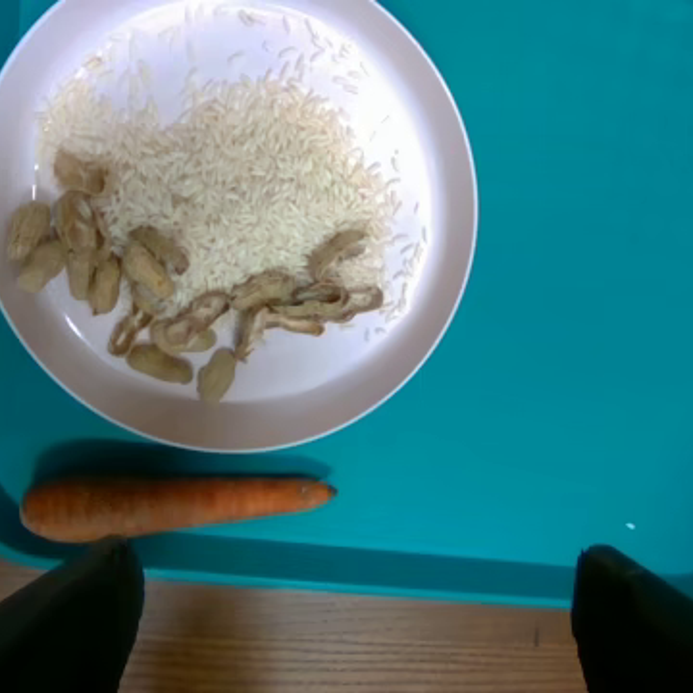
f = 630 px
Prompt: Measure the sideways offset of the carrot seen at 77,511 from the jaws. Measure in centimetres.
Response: The side-to-side move that centers the gripper on the carrot seen at 77,511 is 11.4 cm to the left.

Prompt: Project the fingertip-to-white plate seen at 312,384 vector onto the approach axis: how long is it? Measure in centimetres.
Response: The gripper's remaining advance to be level with the white plate seen at 312,384 is 16.8 cm.

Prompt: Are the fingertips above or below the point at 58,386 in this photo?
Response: In the photo, the fingertips are below the point at 58,386.

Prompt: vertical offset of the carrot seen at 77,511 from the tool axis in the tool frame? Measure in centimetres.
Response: The TCP, moving up or down in the gripper frame to center on the carrot seen at 77,511, needs to go 9.8 cm down.

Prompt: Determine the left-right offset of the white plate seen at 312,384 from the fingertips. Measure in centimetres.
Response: The left-right offset of the white plate seen at 312,384 with respect to the end effector is 2.0 cm to the left.

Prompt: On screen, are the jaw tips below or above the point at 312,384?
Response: In the image, the jaw tips are below the point at 312,384.

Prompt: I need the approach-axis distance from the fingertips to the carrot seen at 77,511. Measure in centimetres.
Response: To be level with the carrot seen at 77,511, the gripper must still advance 12.6 cm.

